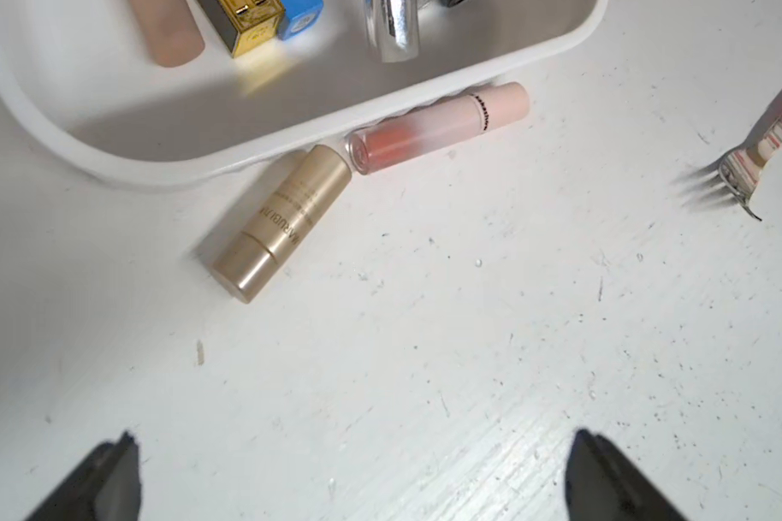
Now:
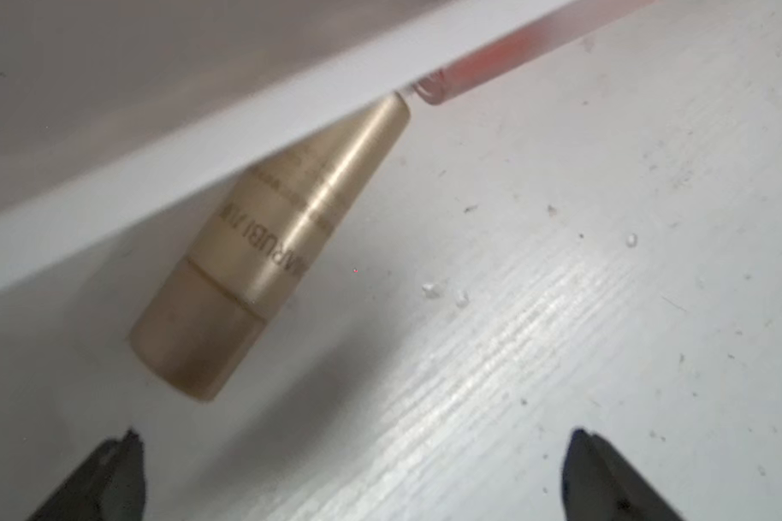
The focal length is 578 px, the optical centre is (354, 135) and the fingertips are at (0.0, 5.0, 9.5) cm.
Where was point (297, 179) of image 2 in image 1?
[298, 197]
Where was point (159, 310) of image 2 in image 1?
[228, 253]
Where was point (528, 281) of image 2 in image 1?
[417, 278]
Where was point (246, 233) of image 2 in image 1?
[272, 218]
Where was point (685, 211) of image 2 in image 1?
[511, 250]
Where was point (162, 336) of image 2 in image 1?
[231, 262]
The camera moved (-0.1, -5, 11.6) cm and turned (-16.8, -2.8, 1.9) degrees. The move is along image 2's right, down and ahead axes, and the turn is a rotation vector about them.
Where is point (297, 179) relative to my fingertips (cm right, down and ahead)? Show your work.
In image 1: (298, 197)
Lens distortion: small
With the camera's turn undone = (298, 197) rotated by (16.8, 2.8, -1.9) degrees = (325, 27)
Disparity in y = 27 - 179 = -152 px
Pixels from centre = 27 - 135 = -108 px
Depth = (focal length * move down - pixels from centre * move ahead) / disparity = (578 * (-5) - (-108) * 11.6) / (-152) = (-2890 - (-1252.8)) / (-152) = -1637.2 / (-152) = 10.8 cm
Right of the camera = (x - centre x) * depth / focal length = (297 - 354) * 10.8 / 578 = -1.1 cm
Down from the camera = (y - centre y) * depth / focal length = (179 - 135) * 10.8 / 578 = 0.8 cm
Offset = (right, down, depth) - fingertips = (-1.1, 0.8, 10.8) - (0.0, 5.0, 9.5) = (-1.1, -4.2, 1.3) cm
Between the fingers? no
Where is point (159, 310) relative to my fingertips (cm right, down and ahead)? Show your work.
In image 1: (228, 253)
Lens distortion: small
With the camera's turn undone = (228, 253) rotated by (16.8, 2.8, -1.9) degrees = (260, 85)
Disparity in y = 85 - 310 = -225 px
Pixels from centre = 85 - 135 = -50 px
Depth = (focal length * move down - pixels from centre * move ahead) / disparity = (578 * (-5) - (-50) * 11.6) / (-225) = (-2890 - (-580)) / (-225) = -2310 / (-225) = 10.3 cm
Right of the camera: about -3.5 cm
Down from the camera: about 2.9 cm
Offset = (right, down, depth) - fingertips = (-3.5, 2.9, 10.3) - (0.0, 5.0, 9.5) = (-3.5, -2.1, 0.8) cm
Between the fingers? no
